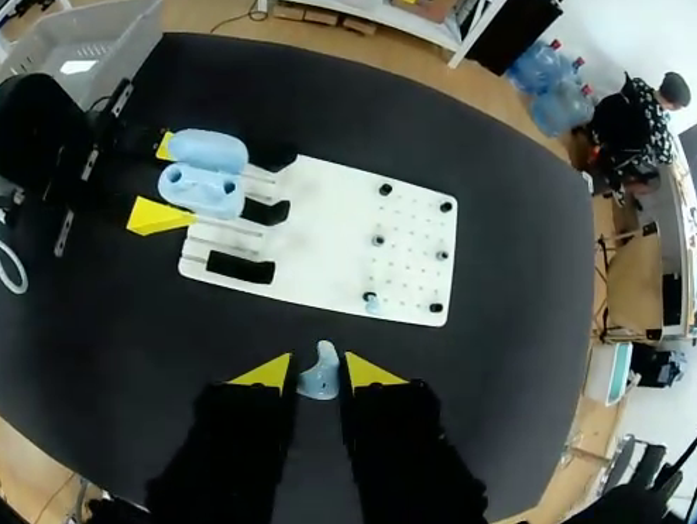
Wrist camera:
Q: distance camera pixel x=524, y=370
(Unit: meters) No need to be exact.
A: 0.36 m
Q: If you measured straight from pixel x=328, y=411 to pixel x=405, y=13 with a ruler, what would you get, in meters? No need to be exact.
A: 1.80 m
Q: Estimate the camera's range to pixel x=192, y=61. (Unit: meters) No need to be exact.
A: 0.31 m
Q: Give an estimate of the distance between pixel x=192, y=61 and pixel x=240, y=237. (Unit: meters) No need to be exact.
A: 0.28 m
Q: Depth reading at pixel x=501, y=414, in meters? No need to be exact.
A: 0.34 m
